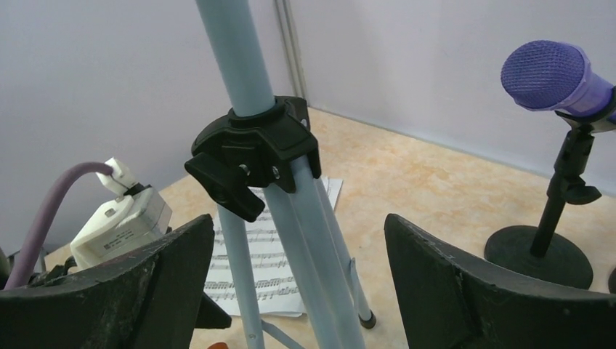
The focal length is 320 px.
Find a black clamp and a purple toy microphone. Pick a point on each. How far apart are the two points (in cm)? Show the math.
Black clamp: pixel (255, 155), depth ≈ 14.1 cm
Purple toy microphone: pixel (555, 76), depth ≈ 20.7 cm
Difference across the image ≈ 19.7 cm
Depth difference = 20.7 - 14.1 = 6.6 cm
Distance = √(difference across the image² + depth difference²) = √(19.7² + 6.6²) = 20.8 cm
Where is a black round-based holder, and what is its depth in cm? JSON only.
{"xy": [537, 254], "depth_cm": 38.6}
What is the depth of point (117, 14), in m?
0.593
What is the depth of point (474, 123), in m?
0.597
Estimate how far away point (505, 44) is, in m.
0.494
